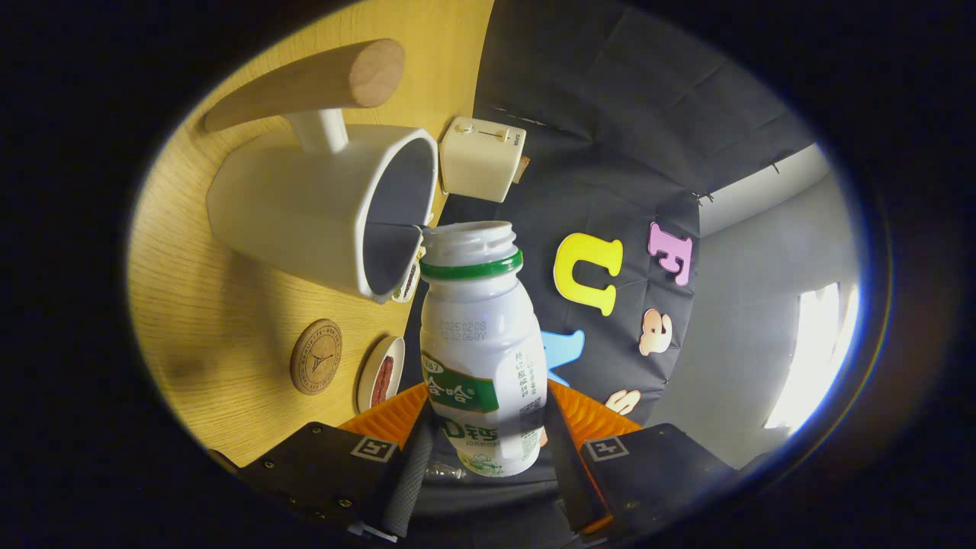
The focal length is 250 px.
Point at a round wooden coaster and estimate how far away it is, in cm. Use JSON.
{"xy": [316, 353], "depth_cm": 21.8}
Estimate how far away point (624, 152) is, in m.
1.091
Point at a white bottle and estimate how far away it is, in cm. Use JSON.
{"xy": [483, 355], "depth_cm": 8.6}
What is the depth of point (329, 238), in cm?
6.6
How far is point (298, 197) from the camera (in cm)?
6.0
